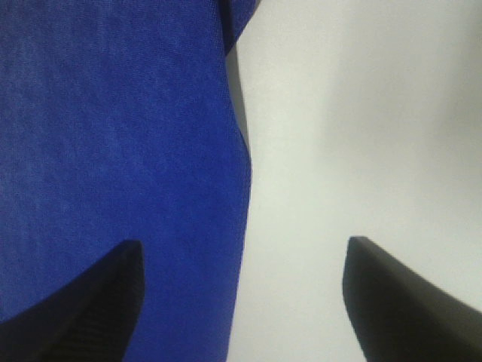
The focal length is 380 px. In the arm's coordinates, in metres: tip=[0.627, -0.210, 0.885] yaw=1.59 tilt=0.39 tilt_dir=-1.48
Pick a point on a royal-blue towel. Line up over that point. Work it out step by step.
Royal-blue towel: at (123, 147)
Spot straight below the gripper: (318, 142)
Error right in the picture ≈ -0.146 m
Error up in the picture ≈ -0.023 m
Picture right, in the arm's axes = (cos(yaw), sin(yaw)) = (cos(1.59), sin(1.59)) = (-0.019, 1.000)
Picture up, in the arm's axes = (-sin(yaw), cos(yaw)) = (-1.000, -0.019)
Move = error right * picture right + error up * picture up = -0.146 * (-0.019, 1.000) + (-0.023) * (-1.000, -0.019) = (0.026, -0.146) m
Target = tip + move = (0.627, -0.210) + (0.026, -0.146) = (0.653, -0.356) m
Length of the move = sqrt(0.026^2 + (-0.146)^2) = 0.148 m
Lined up before the move (within 0.02 m)? 0.148 >= 0.02, so no
